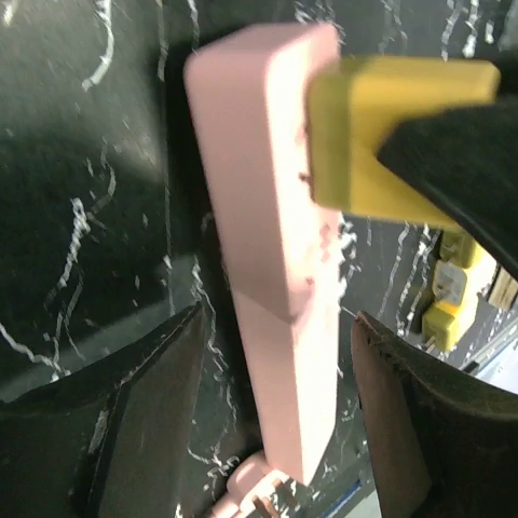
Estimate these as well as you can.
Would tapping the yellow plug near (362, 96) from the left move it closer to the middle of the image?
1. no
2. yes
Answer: 1.
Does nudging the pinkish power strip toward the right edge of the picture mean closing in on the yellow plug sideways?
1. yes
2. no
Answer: 1.
